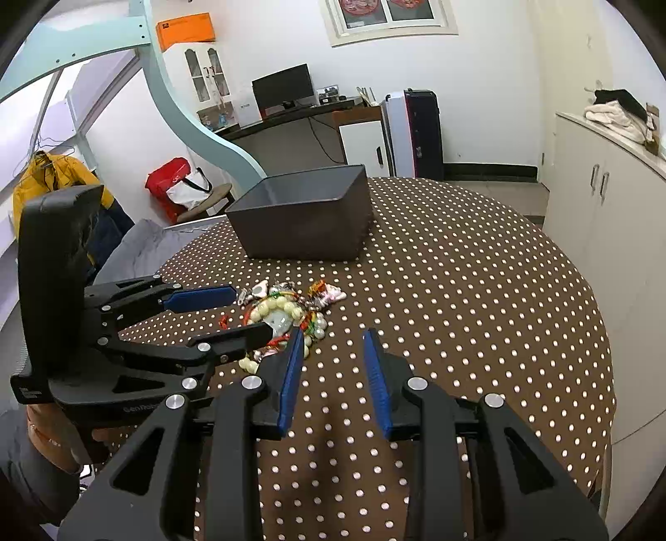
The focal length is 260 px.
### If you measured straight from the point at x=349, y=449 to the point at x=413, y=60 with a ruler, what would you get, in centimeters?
222.9

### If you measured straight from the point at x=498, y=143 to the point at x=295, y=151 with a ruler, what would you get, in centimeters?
181.3

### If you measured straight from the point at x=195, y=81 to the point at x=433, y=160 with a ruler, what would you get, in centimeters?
190.9

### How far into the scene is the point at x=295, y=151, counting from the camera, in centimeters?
217.5

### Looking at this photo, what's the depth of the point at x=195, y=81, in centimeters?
139.4

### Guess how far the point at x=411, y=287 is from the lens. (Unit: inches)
8.1

